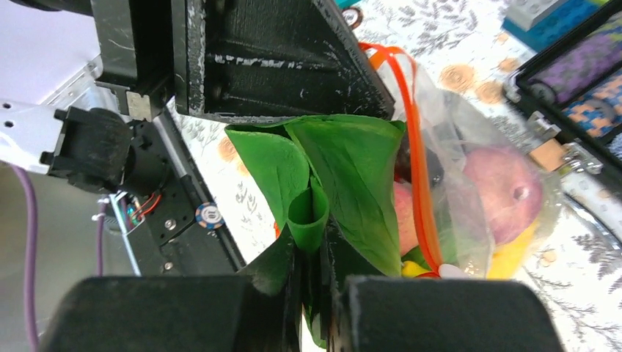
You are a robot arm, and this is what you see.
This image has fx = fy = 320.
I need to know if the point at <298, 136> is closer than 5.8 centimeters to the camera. no
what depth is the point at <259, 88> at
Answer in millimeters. 124
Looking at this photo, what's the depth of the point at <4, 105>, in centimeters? 29.5
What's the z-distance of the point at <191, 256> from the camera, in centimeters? 40.9
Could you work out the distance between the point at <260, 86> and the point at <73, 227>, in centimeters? 51.5
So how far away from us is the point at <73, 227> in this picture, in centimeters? 48.5
